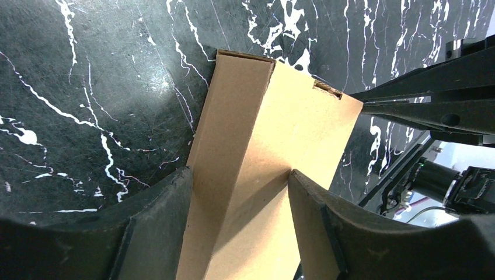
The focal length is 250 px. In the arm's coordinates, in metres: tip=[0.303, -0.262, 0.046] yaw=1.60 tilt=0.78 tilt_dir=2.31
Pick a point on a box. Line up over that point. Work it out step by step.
Box: at (274, 134)
Spot straight below the gripper: (238, 172)
Gap right in the image ~ 0.006 m
Gap up in the image ~ 0.030 m
Image right, in the arm's axes = (cos(yaw), sin(yaw)) = (cos(1.60), sin(1.60)) = (-0.029, 1.000)
Image up, in the arm's axes = (-sin(yaw), cos(yaw)) = (-1.000, -0.029)
Move = gap right * image right + gap up * image up = 0.006 * (-0.029, 1.000) + 0.030 * (-1.000, -0.029) = (-0.030, 0.005) m
Goal = tip + move = (0.303, -0.262) + (-0.030, 0.005) = (0.273, -0.257) m
Length of the move = sqrt((-0.030)**2 + 0.005**2) = 0.030 m
Lined up to begin with (within 0.02 m)? 0.030 >= 0.02, so no
